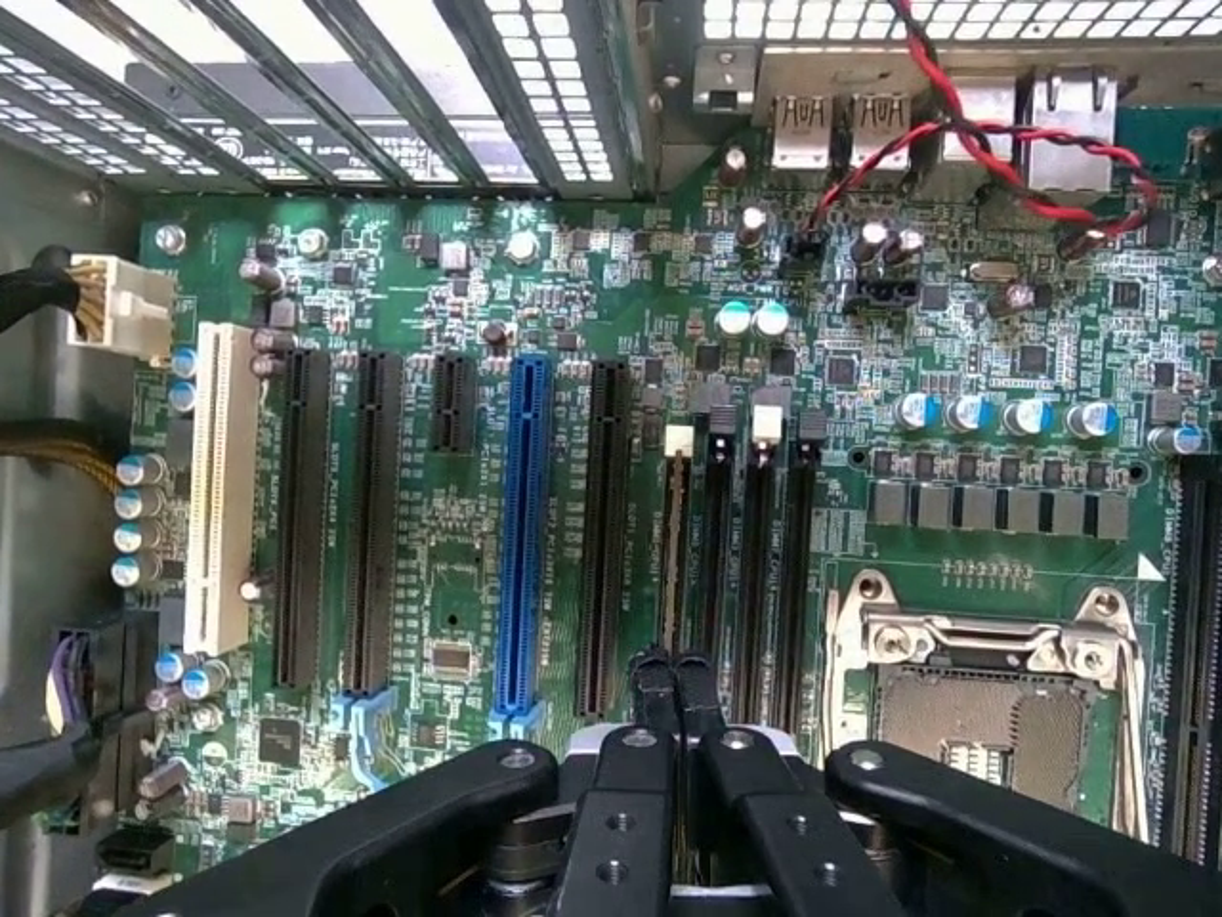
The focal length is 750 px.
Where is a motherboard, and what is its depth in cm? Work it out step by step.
Pixel: (531, 440)
Endpoints: (124, 517), (1193, 479)
Size in the image = √((1193 − 124)² + (517 − 479)²) = 1070 px
Physical size ≈ 27.2 cm
Distance from the camera = focal length × physical size / size in the image = 750 × 27.2 / 1070 = 19.1 cm
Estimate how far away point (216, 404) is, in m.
0.191
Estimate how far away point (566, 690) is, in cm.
19.8
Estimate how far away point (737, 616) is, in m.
0.188
